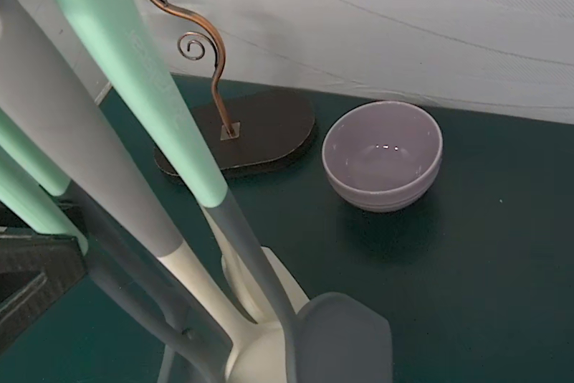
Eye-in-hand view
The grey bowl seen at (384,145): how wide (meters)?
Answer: 0.119 meters
